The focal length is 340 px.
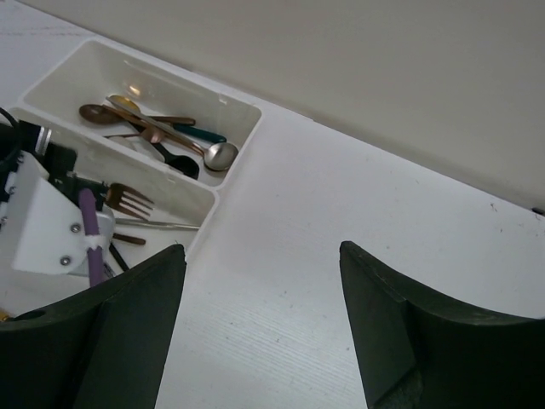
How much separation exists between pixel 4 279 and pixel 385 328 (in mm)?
452

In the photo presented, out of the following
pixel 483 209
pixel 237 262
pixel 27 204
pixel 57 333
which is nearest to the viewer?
pixel 57 333

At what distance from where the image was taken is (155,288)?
111 millimetres

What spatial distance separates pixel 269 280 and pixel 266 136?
0.232 metres

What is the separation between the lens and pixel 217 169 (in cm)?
47.3

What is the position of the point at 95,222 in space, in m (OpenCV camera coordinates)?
(-0.109, 0.010, 0.204)

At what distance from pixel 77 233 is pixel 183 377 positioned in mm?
235

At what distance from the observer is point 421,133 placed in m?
0.519

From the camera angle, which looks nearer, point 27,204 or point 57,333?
point 57,333

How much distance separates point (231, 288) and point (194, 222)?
9.7 cm

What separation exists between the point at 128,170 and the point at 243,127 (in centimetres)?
16.6

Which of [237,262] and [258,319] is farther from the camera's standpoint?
[237,262]

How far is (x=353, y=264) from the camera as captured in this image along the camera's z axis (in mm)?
123

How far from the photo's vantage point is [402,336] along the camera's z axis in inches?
3.03

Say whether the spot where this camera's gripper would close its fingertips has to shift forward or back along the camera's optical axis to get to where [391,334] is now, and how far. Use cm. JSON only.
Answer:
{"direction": "back", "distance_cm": 6.5}

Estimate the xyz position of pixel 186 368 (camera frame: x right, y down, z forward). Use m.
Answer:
(-0.097, 0.179, 0.371)

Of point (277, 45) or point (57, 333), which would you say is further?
point (277, 45)

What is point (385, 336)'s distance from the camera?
8.9 cm

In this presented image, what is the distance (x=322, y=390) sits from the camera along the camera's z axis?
1.253 ft

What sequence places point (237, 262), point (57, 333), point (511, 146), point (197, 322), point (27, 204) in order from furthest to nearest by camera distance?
point (511, 146) → point (237, 262) → point (197, 322) → point (27, 204) → point (57, 333)

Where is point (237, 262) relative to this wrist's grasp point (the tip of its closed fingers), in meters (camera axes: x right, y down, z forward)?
(-0.043, 0.053, 0.286)

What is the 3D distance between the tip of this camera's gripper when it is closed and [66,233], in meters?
0.134

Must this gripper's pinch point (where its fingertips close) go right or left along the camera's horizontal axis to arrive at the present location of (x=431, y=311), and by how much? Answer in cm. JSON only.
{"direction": "right", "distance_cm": 3.9}

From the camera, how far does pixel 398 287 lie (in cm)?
9.1

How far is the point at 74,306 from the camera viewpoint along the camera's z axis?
0.265 ft

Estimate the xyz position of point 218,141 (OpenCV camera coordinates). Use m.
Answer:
(-0.083, -0.097, 0.503)

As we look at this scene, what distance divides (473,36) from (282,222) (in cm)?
31.9
